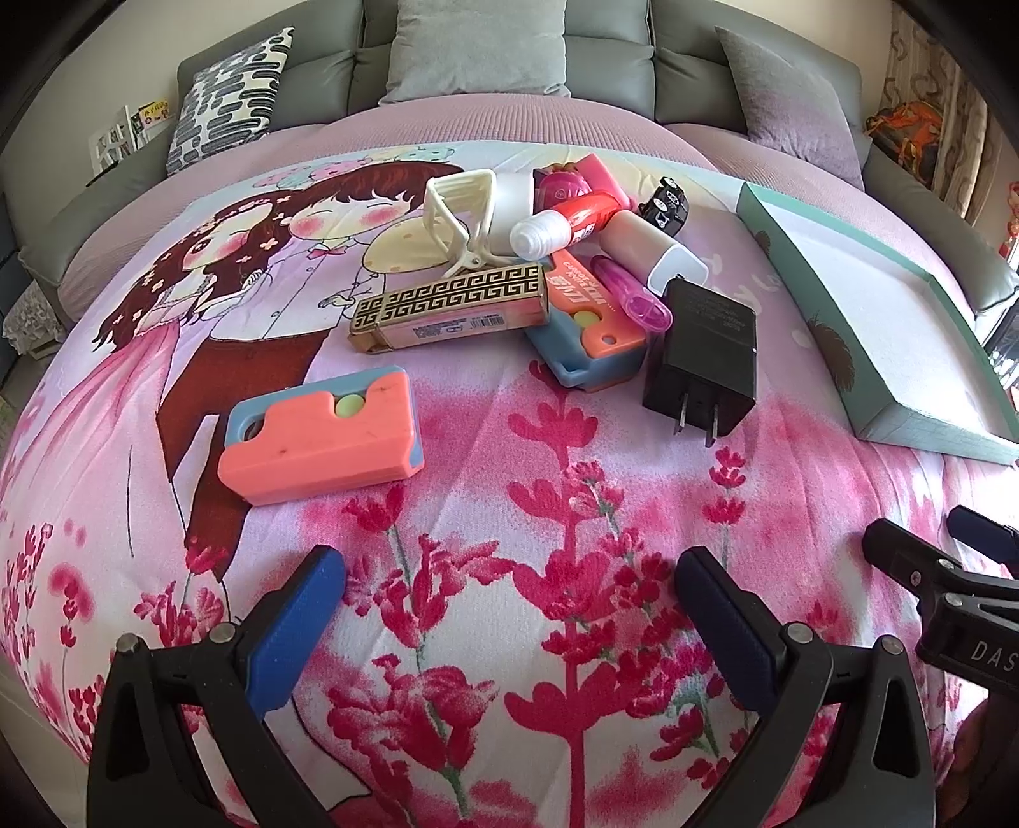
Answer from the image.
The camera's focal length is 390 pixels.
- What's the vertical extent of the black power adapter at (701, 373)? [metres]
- I'd say 0.027 metres.
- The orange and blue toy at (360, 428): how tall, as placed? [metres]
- I'd say 0.017 metres.
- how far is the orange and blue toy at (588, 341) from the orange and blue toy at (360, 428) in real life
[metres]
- Straight line: 0.081 metres.
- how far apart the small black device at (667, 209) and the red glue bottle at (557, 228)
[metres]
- I'd say 0.094 metres.
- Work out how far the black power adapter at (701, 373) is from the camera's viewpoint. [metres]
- I'd say 0.118 metres.
